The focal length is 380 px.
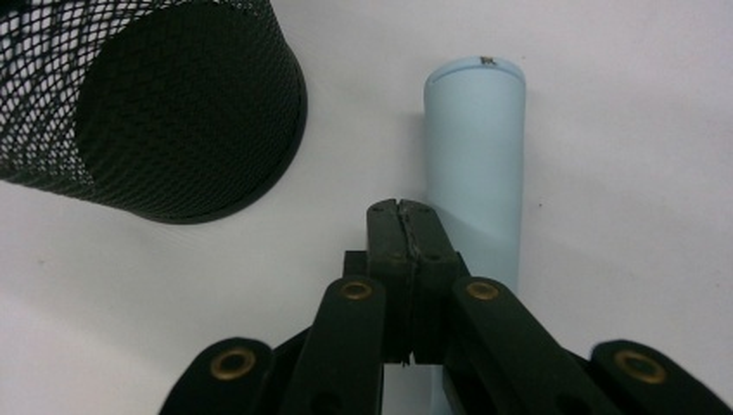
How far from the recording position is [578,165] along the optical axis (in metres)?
0.127

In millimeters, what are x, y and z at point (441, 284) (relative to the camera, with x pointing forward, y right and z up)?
(72, 15, -15)

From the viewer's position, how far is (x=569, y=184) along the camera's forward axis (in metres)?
0.126

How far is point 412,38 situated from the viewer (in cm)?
13.9

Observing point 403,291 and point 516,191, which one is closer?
point 403,291

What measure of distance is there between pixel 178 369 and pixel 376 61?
4.92 inches

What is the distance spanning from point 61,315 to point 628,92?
0.209m

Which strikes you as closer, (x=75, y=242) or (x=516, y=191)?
(x=516, y=191)

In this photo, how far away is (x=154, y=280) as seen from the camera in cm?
12.6

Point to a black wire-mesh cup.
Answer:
[173,111]

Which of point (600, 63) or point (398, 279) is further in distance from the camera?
point (600, 63)

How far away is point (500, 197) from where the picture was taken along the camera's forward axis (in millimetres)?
100

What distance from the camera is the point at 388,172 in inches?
5.11

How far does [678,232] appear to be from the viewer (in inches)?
4.80

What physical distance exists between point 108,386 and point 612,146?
18.6cm

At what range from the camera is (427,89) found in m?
0.109

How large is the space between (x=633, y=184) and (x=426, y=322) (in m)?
0.098

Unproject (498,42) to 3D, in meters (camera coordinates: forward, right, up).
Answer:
(0.137, 0.049, 0.060)
